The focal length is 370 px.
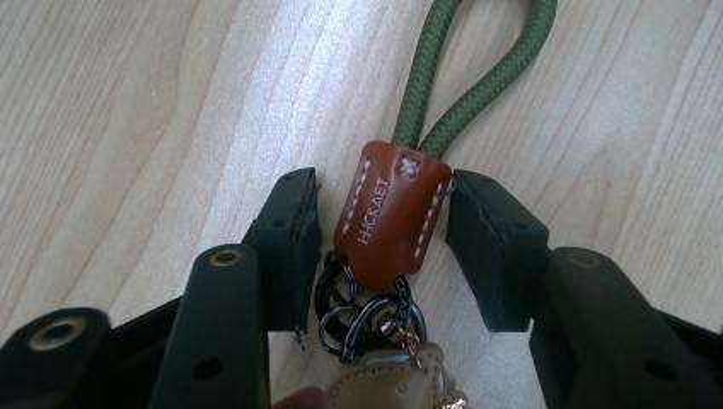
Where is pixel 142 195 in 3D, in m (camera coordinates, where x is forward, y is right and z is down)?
(0.110, -0.066, -0.003)

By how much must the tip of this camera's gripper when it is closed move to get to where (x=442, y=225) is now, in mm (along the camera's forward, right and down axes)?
(4, 20, 11)

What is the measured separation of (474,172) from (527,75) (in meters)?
0.04

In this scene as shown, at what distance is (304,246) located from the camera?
7.9 cm

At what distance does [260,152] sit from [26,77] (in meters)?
0.07

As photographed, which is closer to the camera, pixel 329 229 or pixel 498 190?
pixel 498 190

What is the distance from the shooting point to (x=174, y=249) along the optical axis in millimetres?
111

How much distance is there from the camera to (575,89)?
0.365ft

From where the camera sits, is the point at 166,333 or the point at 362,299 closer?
the point at 166,333

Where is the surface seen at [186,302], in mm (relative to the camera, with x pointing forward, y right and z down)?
(61, -29, 16)

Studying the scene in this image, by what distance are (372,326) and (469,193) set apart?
48 millimetres

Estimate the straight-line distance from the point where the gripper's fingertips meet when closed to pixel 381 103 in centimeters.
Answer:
2.6

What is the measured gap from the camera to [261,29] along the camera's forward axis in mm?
110

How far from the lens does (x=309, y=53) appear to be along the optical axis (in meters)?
0.11

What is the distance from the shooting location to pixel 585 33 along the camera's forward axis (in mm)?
111

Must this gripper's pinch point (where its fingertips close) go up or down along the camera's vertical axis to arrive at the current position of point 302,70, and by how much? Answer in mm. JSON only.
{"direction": "up", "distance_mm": 35}

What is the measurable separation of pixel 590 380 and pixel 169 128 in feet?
0.39

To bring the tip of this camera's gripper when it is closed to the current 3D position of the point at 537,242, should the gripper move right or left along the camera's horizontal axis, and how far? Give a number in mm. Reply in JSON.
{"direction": "right", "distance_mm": 29}

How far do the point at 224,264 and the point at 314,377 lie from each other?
0.194ft

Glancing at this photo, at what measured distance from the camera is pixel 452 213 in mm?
101

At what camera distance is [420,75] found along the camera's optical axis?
0.336ft

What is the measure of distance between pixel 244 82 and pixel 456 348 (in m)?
0.10

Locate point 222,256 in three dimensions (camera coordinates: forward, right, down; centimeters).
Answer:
(7.4, -2.8, 1.0)

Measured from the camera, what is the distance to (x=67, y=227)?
4.34 inches

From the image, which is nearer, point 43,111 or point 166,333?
point 166,333
